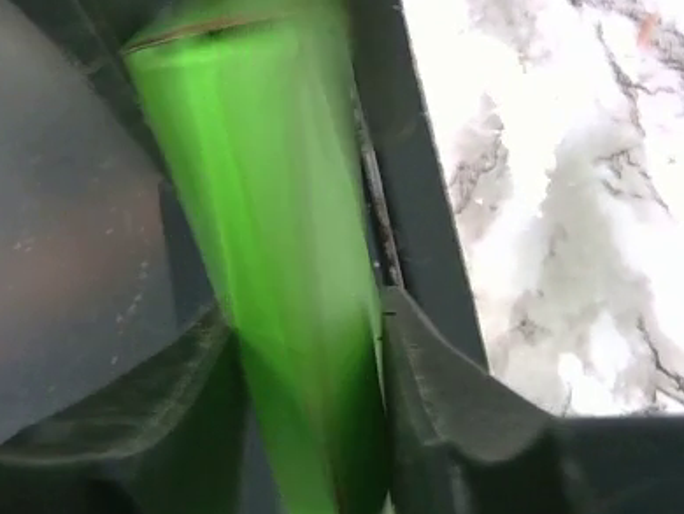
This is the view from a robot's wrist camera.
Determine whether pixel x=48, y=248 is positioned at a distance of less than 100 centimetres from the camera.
yes
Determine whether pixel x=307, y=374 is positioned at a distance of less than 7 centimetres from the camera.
no
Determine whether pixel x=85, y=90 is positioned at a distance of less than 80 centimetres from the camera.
yes
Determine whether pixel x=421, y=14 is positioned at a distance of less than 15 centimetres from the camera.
no
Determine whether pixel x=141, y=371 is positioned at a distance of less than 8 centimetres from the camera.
no
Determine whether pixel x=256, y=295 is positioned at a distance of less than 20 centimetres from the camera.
yes
